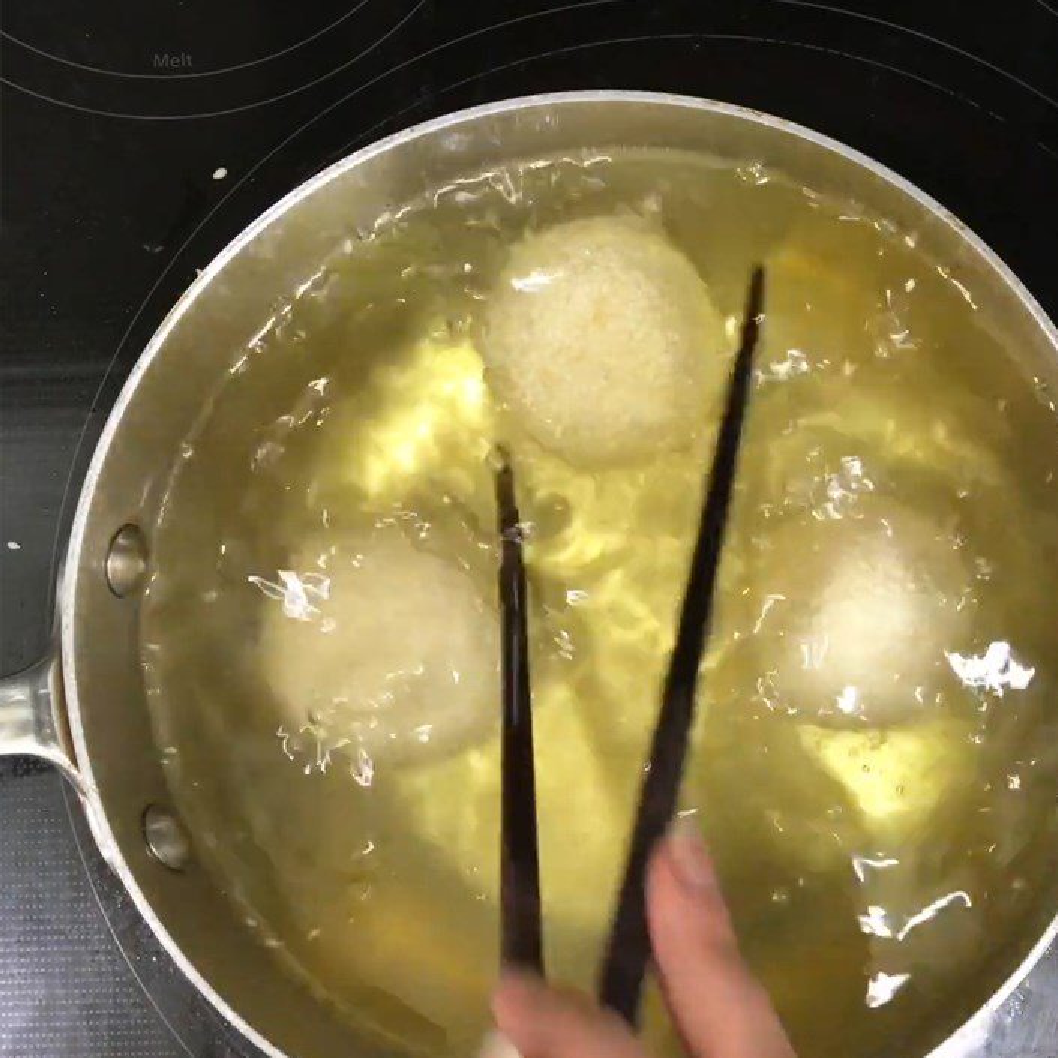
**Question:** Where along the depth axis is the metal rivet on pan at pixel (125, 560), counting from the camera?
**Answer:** about 36 centimeters

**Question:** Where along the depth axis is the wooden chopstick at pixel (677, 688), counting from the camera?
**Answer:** about 35 centimeters

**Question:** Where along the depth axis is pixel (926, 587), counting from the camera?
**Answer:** about 35 centimeters

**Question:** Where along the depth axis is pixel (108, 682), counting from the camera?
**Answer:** about 35 centimeters

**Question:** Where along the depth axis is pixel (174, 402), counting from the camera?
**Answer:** about 35 centimeters

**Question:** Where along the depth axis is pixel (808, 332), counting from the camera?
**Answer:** about 36 centimeters

